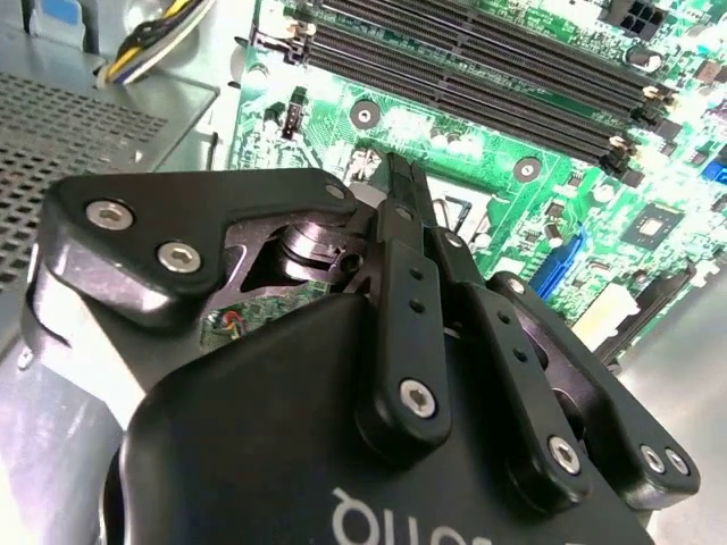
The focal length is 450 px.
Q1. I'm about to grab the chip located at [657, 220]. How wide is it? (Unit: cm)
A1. 2.2 cm

